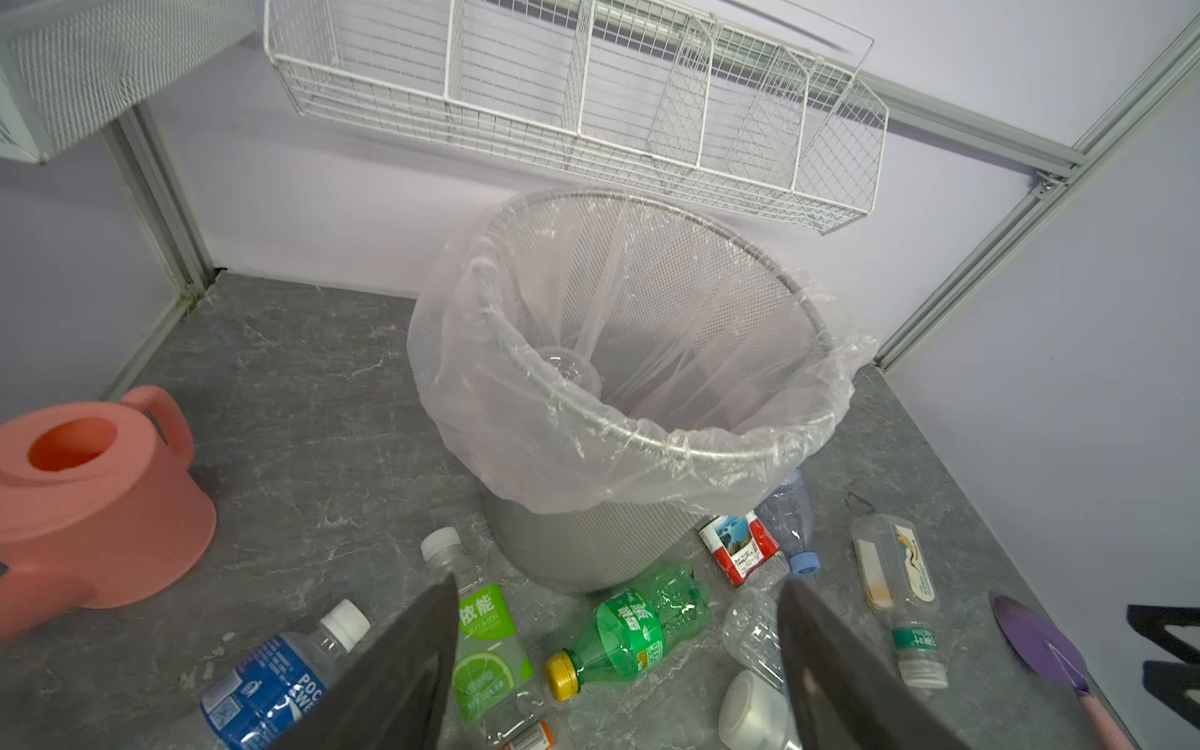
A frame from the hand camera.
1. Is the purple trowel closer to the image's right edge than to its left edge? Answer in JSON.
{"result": "yes"}
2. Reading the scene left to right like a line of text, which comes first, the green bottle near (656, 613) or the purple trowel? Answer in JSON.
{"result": "the green bottle"}
